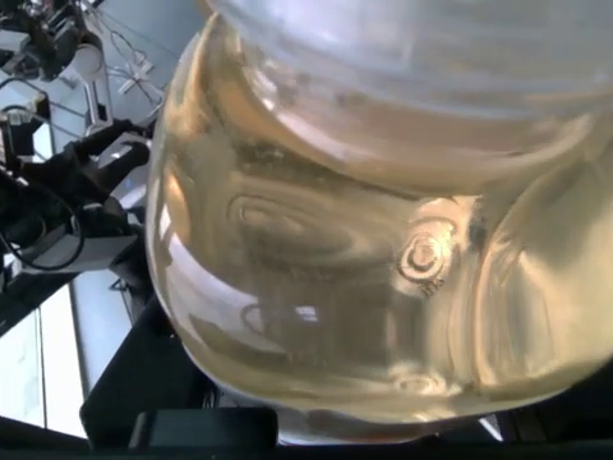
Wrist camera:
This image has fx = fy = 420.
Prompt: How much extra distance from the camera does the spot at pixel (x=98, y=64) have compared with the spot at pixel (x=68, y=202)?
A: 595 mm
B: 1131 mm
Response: B

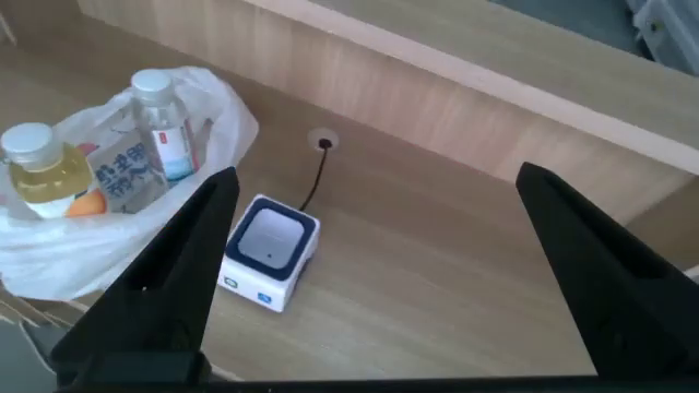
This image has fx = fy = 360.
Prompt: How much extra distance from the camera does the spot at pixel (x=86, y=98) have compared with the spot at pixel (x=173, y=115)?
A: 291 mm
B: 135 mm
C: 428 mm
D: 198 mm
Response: D

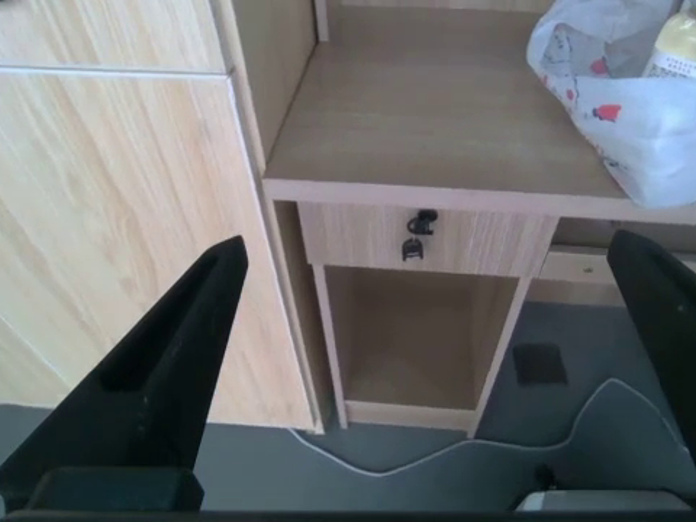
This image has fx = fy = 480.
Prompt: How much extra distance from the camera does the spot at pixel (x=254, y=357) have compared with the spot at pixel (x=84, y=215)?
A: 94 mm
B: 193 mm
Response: B

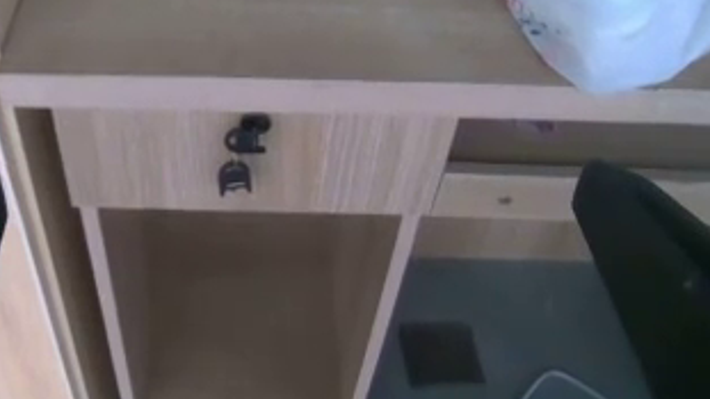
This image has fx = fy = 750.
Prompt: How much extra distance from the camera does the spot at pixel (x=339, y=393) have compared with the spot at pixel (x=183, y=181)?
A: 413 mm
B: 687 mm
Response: A

